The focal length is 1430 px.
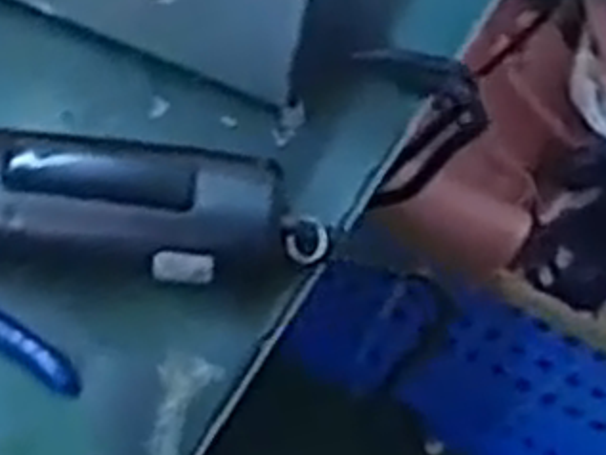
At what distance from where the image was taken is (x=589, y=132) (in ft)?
2.522

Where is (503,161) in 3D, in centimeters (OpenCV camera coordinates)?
(10.4, -3.5, 77.7)

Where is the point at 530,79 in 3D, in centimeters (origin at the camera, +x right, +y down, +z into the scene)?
(11.9, -7.9, 78.4)

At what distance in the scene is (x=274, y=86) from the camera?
16.89 inches

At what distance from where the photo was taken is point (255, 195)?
1.320ft

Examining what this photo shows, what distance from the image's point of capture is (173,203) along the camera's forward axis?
39.9 centimetres

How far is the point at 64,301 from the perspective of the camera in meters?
0.424

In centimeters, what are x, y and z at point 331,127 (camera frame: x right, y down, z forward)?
(0.8, -3.1, 45.4)

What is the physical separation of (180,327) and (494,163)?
0.384 meters

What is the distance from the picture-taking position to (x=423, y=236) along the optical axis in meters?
0.751

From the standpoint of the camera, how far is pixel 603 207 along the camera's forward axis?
0.778m

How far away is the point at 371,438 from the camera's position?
1.119 m

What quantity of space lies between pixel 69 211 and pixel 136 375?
5.5 centimetres

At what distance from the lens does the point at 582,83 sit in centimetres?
75.0
